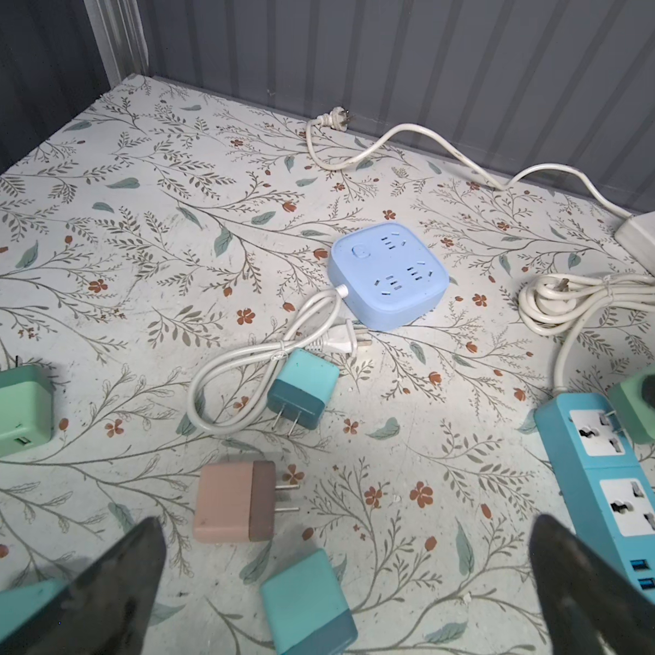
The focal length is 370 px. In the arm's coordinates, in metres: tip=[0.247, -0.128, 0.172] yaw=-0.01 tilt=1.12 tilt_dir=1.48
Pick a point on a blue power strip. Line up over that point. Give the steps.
Blue power strip: pixel (570, 482)
Going straight down, the gripper lands at: (300, 586)
Error right in the image ≈ 0.196 m
Error up in the image ≈ 0.061 m
Image right, in the arm's axes = (cos(yaw), sin(yaw)) = (cos(-0.01), sin(-0.01)) = (1.000, -0.010)
Image up, in the arm's axes = (-sin(yaw), cos(yaw)) = (0.010, 1.000)
Move = error right × image right + error up × image up = 0.196 × (1.000, -0.010) + 0.061 × (0.010, 1.000) = (0.197, 0.059) m
New position = tip + move = (0.247, -0.128) + (0.197, 0.059) = (0.444, -0.069) m
Length of the move = √(0.197² + 0.059²) = 0.206 m
Lined up before moving (within 0.02 m)? 0.206 ≥ 0.02, so no
